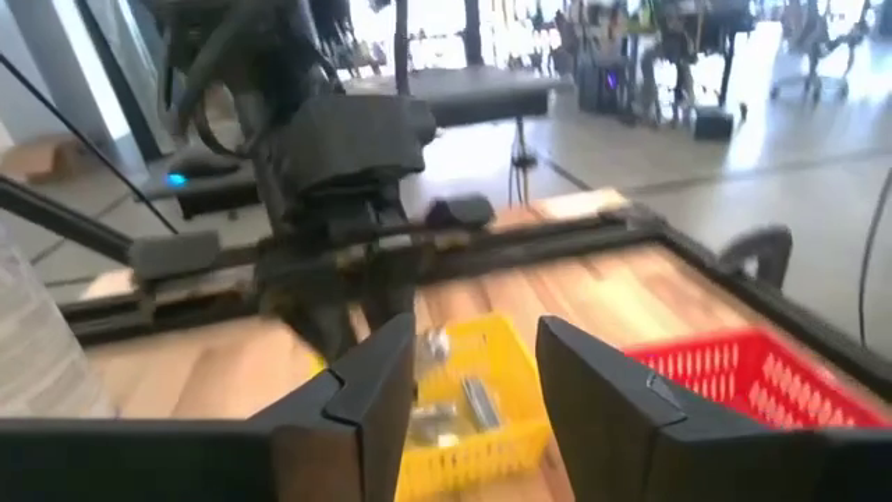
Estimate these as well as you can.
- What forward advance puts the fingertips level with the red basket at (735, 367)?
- 17.7 cm
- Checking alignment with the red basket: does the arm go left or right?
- right
